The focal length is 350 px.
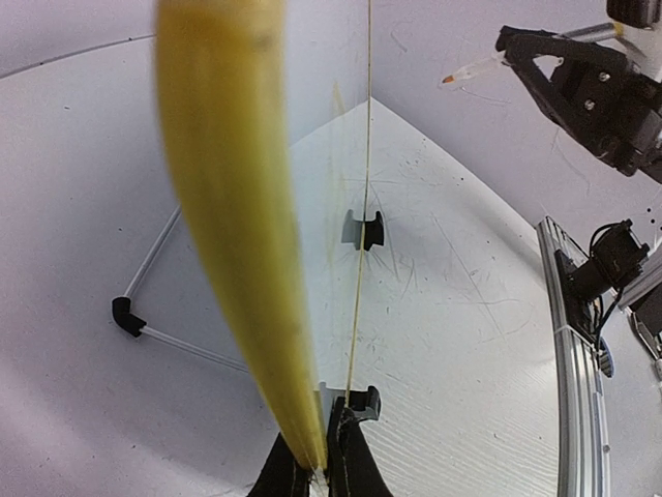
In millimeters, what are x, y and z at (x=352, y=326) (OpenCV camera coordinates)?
(22, 62, 254)

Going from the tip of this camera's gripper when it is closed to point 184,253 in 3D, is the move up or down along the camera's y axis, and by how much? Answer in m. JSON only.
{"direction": "up", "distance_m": 0.044}

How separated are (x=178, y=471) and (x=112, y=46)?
0.464 metres

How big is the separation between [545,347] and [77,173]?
1.723ft

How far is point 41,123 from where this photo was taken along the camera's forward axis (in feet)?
0.751

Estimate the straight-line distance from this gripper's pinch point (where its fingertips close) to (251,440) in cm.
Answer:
10.6

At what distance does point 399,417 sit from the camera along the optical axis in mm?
224

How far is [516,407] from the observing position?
28.1 centimetres

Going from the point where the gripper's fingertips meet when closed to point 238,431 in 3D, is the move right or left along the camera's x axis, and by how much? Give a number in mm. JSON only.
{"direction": "left", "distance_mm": 47}

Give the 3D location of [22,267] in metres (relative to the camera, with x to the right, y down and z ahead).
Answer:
(-0.184, 0.016, 0.161)

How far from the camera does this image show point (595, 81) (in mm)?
149

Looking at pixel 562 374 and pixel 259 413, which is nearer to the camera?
pixel 259 413

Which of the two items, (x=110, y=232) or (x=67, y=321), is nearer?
(x=67, y=321)

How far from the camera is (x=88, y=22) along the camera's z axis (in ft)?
1.066

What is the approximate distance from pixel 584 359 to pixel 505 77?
48.0 centimetres

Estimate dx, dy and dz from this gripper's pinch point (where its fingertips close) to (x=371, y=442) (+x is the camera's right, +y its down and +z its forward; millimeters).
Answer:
(32, 78, 109)

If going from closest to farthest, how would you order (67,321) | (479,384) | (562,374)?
(67,321) → (479,384) → (562,374)

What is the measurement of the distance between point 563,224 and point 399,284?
1.727ft

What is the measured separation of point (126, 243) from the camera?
0.211m

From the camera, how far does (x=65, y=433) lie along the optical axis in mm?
126

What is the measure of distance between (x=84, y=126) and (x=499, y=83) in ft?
2.041

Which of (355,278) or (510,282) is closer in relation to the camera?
(355,278)

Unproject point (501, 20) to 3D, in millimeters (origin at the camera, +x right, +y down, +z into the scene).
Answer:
(307, -380, 468)

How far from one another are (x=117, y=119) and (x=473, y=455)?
422 mm

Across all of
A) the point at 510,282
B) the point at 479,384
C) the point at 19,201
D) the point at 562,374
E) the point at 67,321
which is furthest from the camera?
the point at 510,282

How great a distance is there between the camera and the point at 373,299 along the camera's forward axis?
0.934ft

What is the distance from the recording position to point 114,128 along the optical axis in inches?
10.54
